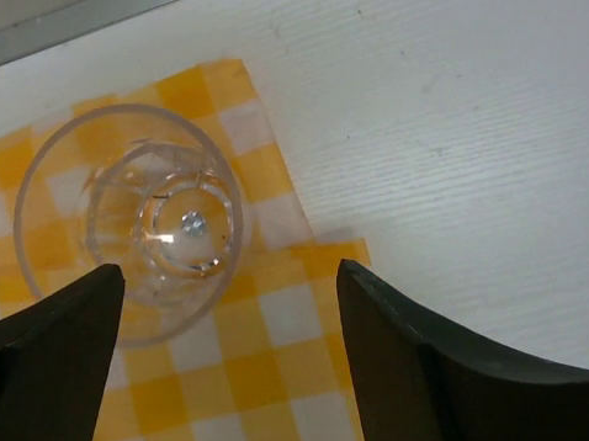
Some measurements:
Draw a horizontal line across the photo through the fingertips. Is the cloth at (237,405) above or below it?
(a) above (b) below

(b) below

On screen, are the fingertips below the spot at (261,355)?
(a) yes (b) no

(b) no

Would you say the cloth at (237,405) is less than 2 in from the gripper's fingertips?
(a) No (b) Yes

(a) No

